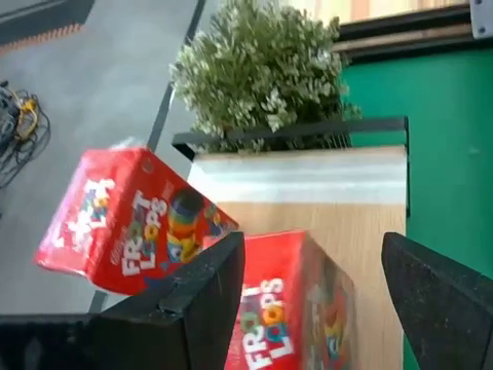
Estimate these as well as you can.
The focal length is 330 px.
How far forward along the gripper's pointing direction does the red cereal box located at (x=134, y=221) sit relative to the gripper's fingertips? Answer: ~61 mm.
Is the red cereal box located at (x=134, y=221) on the gripper's line, within 40 mm? Answer: No.
